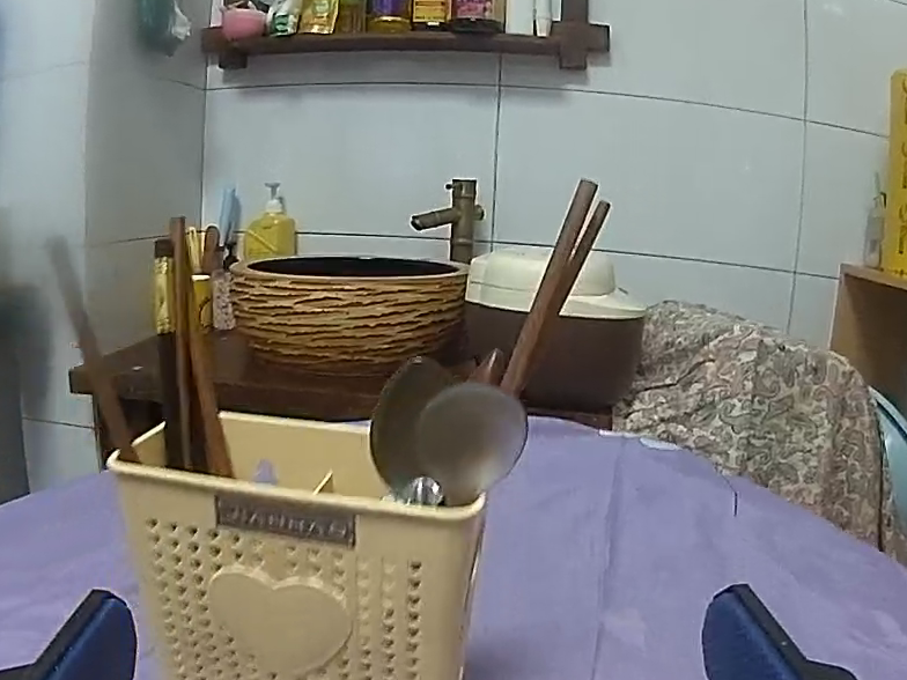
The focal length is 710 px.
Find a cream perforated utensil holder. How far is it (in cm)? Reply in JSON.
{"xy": [303, 607], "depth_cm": 24.8}
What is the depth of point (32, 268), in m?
1.026
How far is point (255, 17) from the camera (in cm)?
116.8
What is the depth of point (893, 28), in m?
1.042
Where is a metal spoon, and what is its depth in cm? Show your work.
Pixel: (471, 430)
Endpoints: (427, 472), (513, 397)
Span in pixels = √((513 − 427)² + (472 − 397)²) = 114 px
Physical span ≈ 3.7 cm
Depth = focal length × physical span / span in pixels = 710 × 3.7 / 114 = 23.0 cm
